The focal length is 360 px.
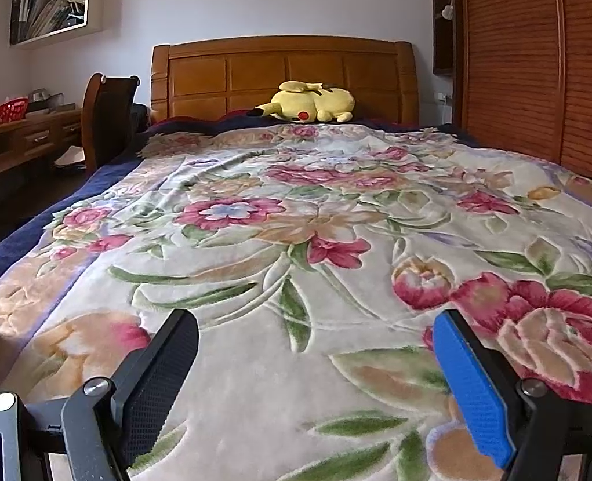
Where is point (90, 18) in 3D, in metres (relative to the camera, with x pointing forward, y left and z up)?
(1.337, 1.067, 1.099)

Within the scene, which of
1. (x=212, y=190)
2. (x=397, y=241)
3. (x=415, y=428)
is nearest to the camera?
(x=415, y=428)

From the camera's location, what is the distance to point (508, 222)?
0.551 meters

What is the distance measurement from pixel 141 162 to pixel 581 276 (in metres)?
1.213

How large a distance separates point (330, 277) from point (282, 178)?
1.633 feet

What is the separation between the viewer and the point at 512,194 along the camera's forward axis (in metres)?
0.696

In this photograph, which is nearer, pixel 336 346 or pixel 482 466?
pixel 482 466

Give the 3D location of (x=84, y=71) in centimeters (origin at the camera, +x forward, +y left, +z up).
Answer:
(156.8, 118.5, 90.9)

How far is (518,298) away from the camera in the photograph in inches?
13.73

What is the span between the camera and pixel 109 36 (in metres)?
1.517

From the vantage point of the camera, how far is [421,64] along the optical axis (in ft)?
5.783

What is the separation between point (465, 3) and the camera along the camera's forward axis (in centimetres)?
125.9

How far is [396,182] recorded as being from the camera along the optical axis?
2.651 feet

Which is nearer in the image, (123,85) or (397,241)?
(397,241)

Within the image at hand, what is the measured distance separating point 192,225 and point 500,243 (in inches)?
19.64

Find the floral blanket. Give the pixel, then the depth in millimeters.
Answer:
(324, 240), 534 millimeters

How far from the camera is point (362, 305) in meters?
0.379

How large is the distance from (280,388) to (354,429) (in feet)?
0.234
